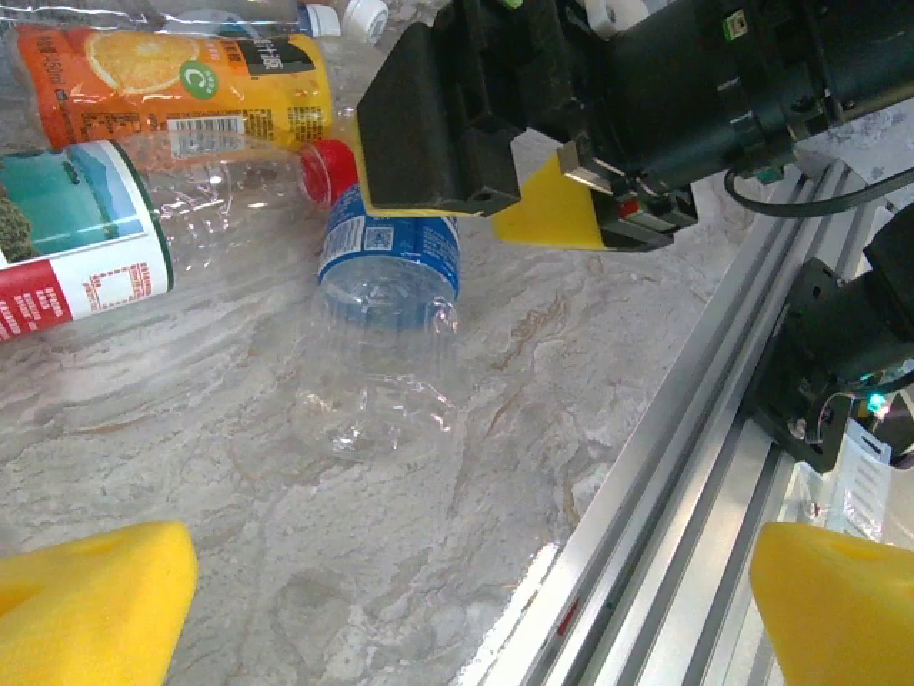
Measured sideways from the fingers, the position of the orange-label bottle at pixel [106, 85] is 14.8 cm to the left.
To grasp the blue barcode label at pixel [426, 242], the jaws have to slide left.
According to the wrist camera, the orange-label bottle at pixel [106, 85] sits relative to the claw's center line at 7.0 cm up.
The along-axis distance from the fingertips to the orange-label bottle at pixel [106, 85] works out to 17.7 cm.
